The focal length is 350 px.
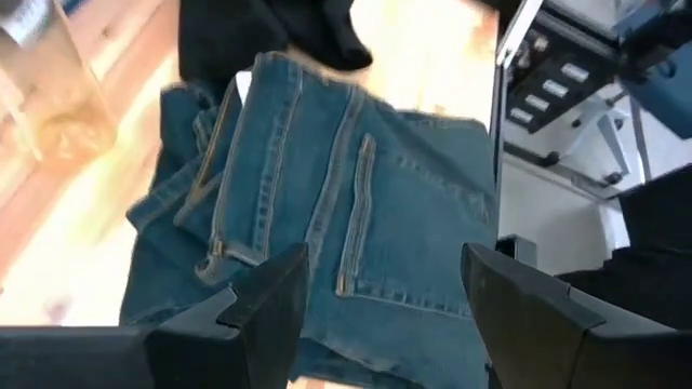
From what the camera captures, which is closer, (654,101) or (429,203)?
(429,203)

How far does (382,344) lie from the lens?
0.280 meters

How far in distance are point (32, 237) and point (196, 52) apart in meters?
0.212

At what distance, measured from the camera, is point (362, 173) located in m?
0.323

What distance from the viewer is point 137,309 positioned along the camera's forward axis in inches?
9.69

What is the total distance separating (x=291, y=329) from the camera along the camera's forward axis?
8.7cm

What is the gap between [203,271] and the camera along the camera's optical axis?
9.22 inches

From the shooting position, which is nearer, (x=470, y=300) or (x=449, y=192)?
(x=470, y=300)

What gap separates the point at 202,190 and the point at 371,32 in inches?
12.36

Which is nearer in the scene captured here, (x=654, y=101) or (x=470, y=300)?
(x=470, y=300)

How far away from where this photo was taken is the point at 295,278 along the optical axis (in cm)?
9.0

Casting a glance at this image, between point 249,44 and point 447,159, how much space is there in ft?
0.747

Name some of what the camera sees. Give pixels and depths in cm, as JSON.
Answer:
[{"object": "jeans", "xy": [325, 184], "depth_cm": 30.2}]

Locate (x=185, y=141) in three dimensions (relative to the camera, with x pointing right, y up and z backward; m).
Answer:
(-0.137, 0.047, -0.290)

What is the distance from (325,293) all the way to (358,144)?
0.141 m

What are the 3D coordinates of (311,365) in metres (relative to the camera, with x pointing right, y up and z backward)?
(-0.029, -0.131, -0.271)

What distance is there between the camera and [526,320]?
0.069 meters

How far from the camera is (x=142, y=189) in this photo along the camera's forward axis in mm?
308
